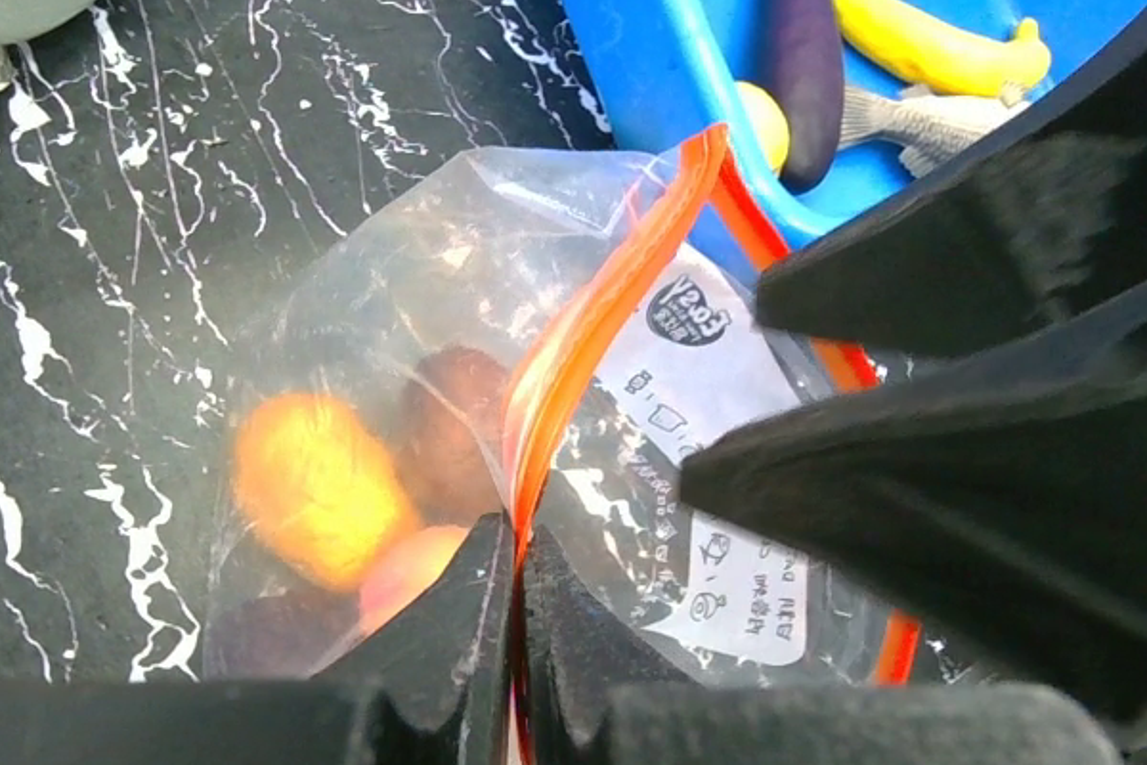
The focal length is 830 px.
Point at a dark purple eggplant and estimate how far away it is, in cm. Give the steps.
Location: (803, 79)
Opposite edges: (763, 77), (844, 77)
Size in pixels = 844 − 763 = 81 px
True size ≈ 4.2 cm
Depth = focal length × true size ÷ size in pixels = 830 × 4.2 ÷ 81 = 43.0 cm
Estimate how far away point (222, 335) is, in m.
0.363
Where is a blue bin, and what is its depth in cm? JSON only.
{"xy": [664, 18], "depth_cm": 32.9}
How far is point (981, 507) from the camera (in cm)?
12.2
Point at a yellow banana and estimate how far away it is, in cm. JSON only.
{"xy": [939, 56], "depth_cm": 48.9}
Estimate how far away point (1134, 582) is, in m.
0.114
